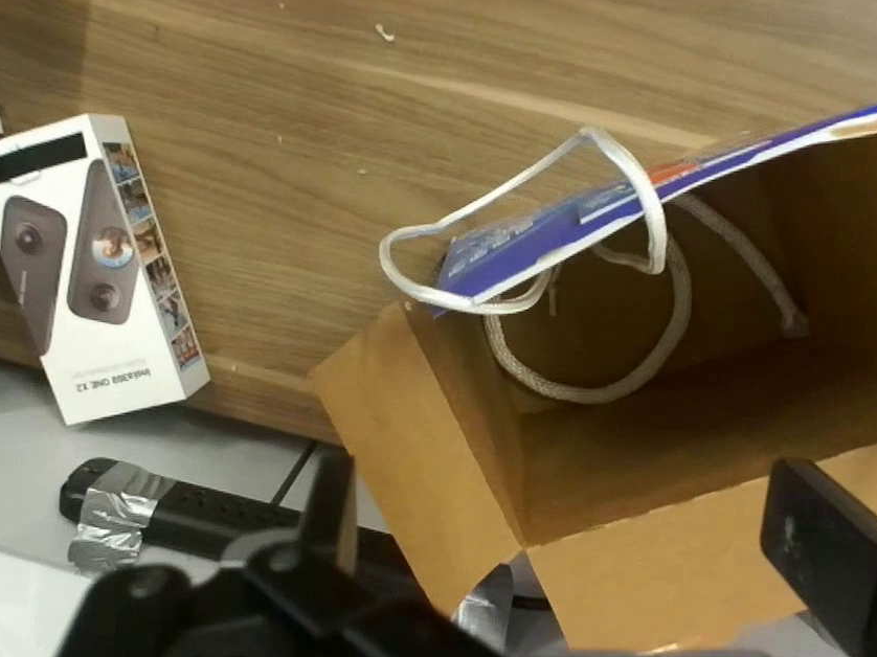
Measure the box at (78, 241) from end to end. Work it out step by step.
Real size ≈ 22.4 cm
Edges: (40, 128), (134, 409)
Size in the image = √((134 - 40)² + (409 - 128)²) = 296 px
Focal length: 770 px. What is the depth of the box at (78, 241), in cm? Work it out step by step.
Depth = focal length · real size / size in the image = 770 · 22.4 / 296 = 58.3 cm
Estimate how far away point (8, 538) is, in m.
0.497
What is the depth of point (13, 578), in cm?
46.5
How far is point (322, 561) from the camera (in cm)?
11.6
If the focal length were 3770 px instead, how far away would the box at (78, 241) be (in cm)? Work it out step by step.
Depth = focal length · real size / size in the image = 3770 · 22.4 / 296 = 285.3 cm
